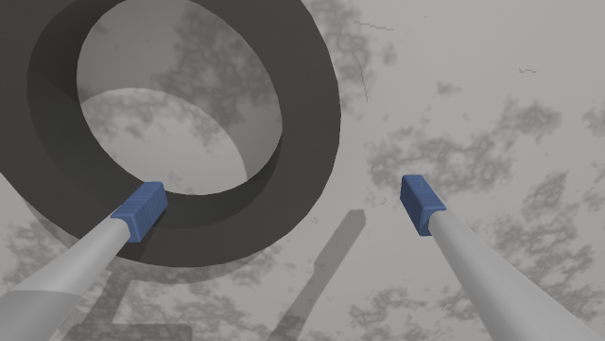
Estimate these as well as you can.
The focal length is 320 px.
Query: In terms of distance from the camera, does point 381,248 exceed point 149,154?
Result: yes
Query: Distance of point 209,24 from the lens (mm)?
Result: 109 mm
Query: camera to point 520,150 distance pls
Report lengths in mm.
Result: 132 mm
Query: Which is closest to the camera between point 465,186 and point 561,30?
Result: point 561,30
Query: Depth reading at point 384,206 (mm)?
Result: 143 mm
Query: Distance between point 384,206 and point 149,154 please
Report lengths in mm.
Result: 101 mm
